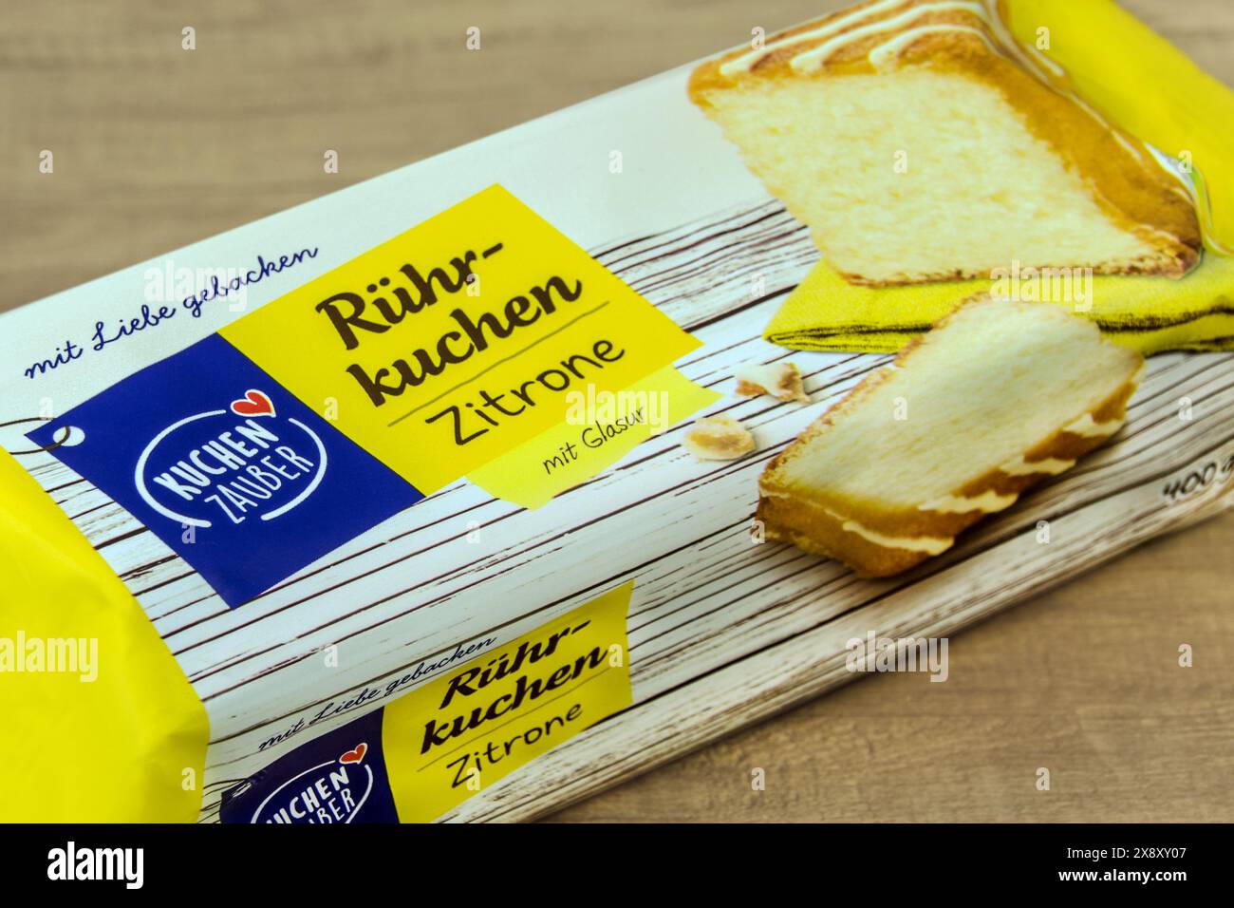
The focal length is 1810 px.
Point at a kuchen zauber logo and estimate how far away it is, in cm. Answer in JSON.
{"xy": [230, 464], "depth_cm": 34.2}
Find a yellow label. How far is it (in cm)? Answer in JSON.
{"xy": [458, 337], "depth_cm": 36.4}
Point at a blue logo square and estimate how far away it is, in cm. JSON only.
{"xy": [227, 468], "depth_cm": 34.1}
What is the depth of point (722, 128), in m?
0.399
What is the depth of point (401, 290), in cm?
37.1
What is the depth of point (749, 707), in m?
0.388
